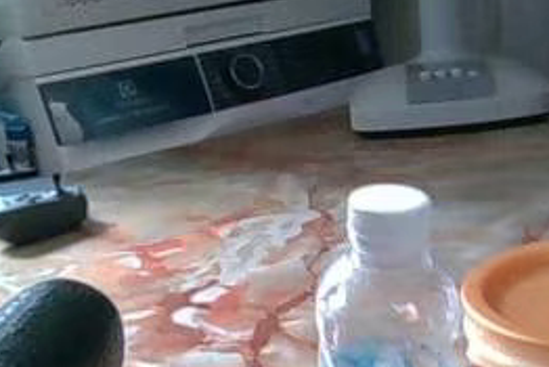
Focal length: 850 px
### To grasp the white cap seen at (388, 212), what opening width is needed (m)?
0.027 meters

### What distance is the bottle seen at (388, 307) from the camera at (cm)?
29.5 centimeters

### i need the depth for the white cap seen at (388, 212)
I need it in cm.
28.6 centimeters

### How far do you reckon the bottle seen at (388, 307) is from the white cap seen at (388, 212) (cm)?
3.3 centimeters

